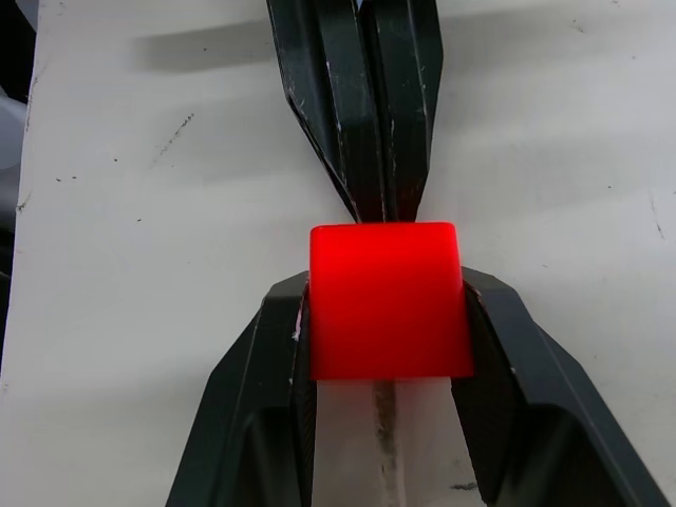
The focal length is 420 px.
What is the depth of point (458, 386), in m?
0.08
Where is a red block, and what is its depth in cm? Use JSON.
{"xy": [388, 319], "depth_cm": 7.5}
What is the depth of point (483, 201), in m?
0.11
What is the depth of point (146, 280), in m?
0.10
